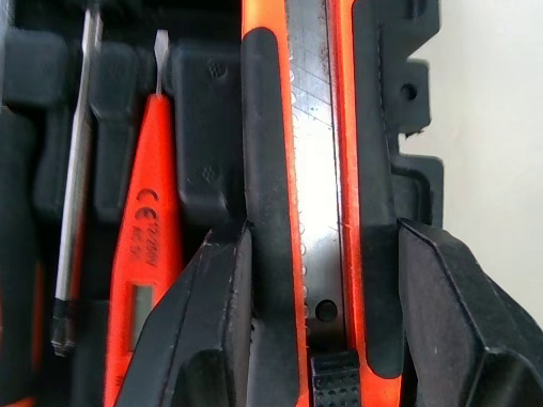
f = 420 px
- Report the depth value at the slim orange-and-black utility knife located at (312, 199).
- 10.9 centimetres
- What's the 3D distance the spot at (6, 134) to the small flat orange tester located at (144, 262)?
- 4.7 centimetres
- the depth at the small flat orange tester located at (144, 262)?
- 10.7 centimetres
- Is distance camera to the spot at (203, 189) smaller than 21 centimetres?
- Yes
- Is the spot at (212, 362) at a shallower depth than the spot at (90, 44)?
- Yes
